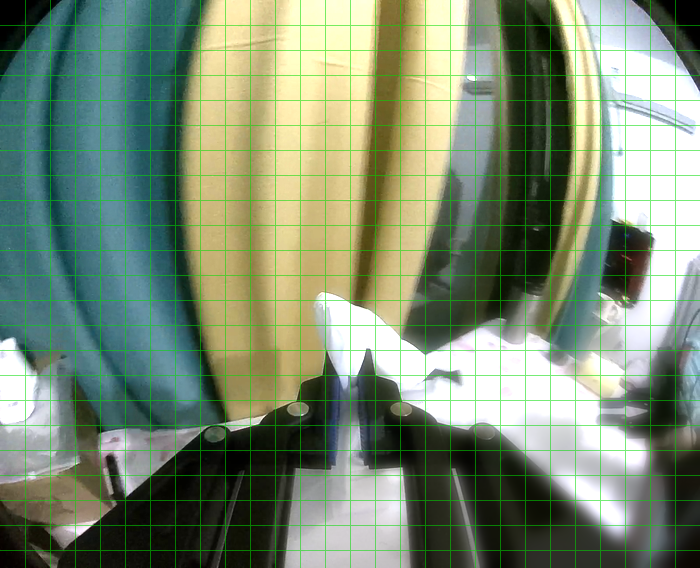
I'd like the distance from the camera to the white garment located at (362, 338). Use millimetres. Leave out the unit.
122
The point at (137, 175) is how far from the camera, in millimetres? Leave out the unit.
169
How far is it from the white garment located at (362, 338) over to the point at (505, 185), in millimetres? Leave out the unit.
1120
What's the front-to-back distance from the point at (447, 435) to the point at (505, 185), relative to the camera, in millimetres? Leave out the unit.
860
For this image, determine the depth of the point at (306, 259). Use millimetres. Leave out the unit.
305
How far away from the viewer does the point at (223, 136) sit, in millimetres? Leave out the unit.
173
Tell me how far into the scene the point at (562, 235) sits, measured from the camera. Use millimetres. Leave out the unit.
783
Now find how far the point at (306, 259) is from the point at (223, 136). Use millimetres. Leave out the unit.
168
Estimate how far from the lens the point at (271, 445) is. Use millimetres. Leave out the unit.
62
